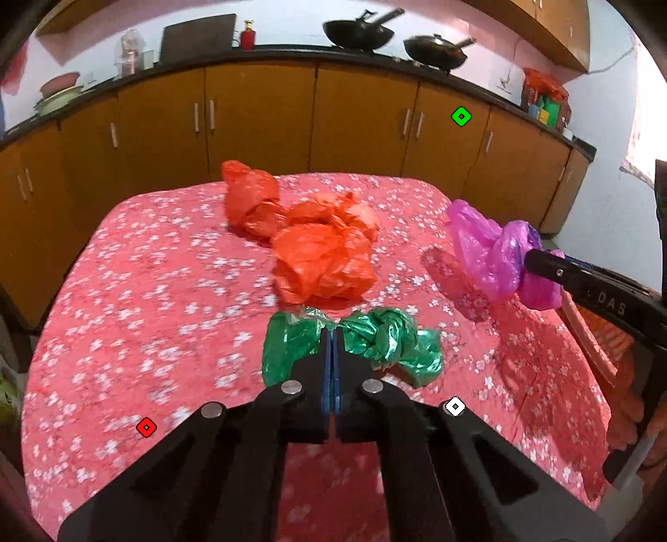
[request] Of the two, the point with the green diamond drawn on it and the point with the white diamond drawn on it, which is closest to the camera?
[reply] The point with the white diamond drawn on it is closer to the camera.
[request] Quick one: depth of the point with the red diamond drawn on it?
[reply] About 10.3 cm.
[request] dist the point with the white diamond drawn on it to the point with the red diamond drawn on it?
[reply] About 16.5 cm apart.
